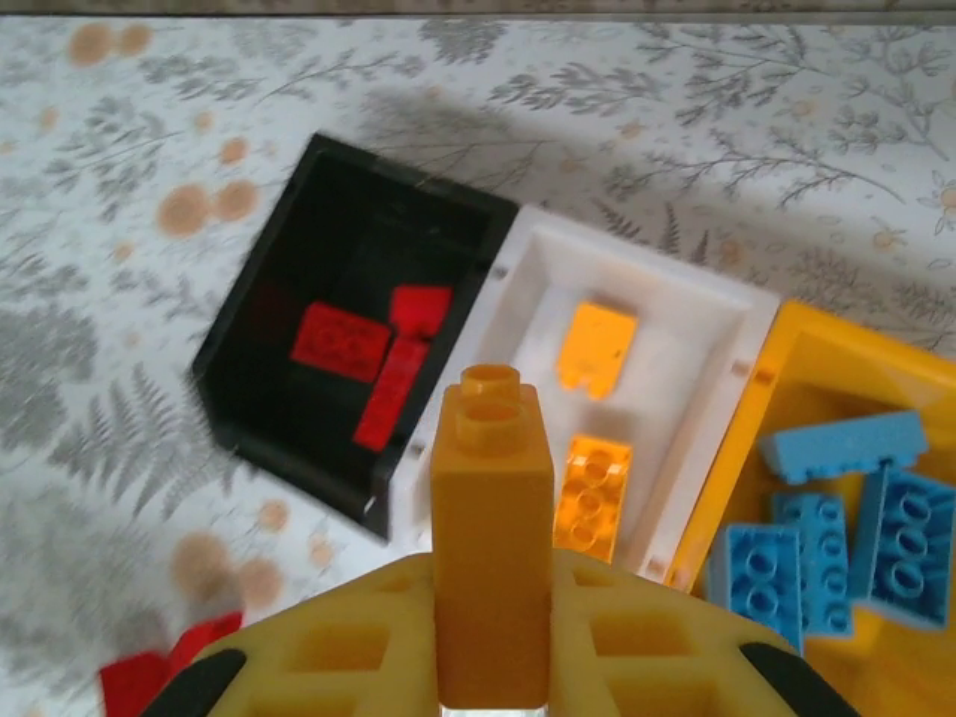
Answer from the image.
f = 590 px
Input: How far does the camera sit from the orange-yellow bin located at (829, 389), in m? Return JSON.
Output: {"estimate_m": 0.290}
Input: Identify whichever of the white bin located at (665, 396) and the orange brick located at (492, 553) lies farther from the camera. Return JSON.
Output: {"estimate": "white bin"}
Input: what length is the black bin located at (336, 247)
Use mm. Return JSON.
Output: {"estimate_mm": 175}
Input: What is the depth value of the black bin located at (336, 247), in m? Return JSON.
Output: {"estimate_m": 0.349}
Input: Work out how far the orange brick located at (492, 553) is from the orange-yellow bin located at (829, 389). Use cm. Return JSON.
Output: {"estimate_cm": 27.7}
